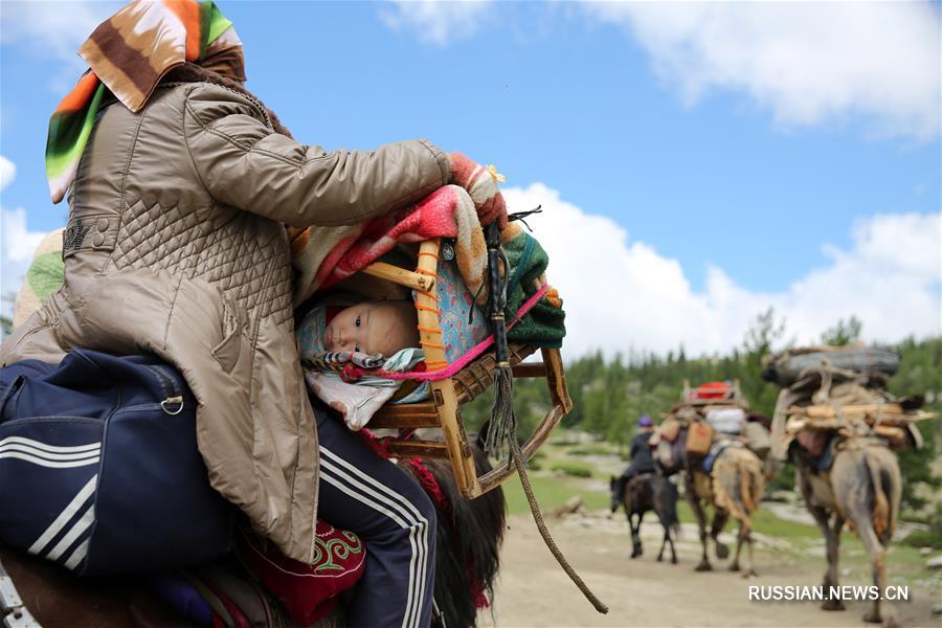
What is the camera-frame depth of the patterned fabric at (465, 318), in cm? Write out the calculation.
Opposite edges: (443, 258), (466, 352)
True size parallel to the image plane ≈ 25.6 cm
Apparent size = sqrt((466 - 443)^2 + (352 - 258)^2) = 97 px
Focal length ≈ 800 px
Distance = focal length * true size / apparent size = 800 * 25.6 / 97 = 211.1 cm
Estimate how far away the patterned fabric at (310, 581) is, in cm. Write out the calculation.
Opposite edges: (241, 553), (365, 553)
True size parallel to the image plane ≈ 32.1 cm
Apparent size = 365 - 241 = 124 px
Distance = focal length * true size / apparent size = 800 * 32.1 / 124 = 207.1 cm
